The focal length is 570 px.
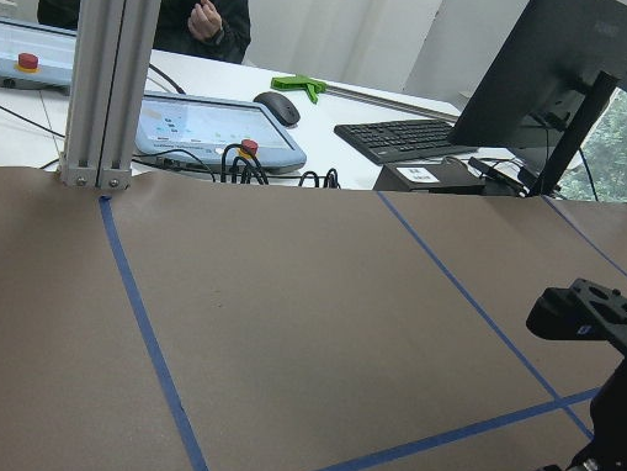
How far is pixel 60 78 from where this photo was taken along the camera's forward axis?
96.8 cm

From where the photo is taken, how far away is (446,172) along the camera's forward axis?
112.4cm

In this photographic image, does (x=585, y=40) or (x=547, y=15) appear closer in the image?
(x=547, y=15)

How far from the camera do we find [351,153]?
120.1 cm

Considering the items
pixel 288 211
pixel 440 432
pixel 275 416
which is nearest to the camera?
pixel 275 416

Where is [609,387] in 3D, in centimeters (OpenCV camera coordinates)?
(18.2, 9.3, 34.0)

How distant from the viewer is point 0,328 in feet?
1.442

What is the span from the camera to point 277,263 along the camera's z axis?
0.624 meters

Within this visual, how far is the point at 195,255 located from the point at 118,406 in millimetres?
200

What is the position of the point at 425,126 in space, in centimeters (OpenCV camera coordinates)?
(28.5, -27.7, 145.7)

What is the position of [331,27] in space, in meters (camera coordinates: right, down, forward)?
(0.087, -0.956, 2.681)

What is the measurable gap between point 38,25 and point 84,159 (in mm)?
661

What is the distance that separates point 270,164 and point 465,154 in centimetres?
61.9

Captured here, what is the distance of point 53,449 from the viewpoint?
0.376m

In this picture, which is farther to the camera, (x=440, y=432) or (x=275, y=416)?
(x=440, y=432)

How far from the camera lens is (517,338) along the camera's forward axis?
664mm

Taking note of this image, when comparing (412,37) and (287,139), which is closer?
(287,139)

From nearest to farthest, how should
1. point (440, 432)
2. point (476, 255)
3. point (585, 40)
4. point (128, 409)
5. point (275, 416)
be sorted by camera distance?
point (128, 409), point (275, 416), point (440, 432), point (476, 255), point (585, 40)

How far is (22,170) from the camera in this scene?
598mm

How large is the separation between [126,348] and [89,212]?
182 mm

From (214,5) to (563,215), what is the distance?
1057mm

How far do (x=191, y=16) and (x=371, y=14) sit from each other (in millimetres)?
1229

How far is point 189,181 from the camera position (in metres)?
0.696
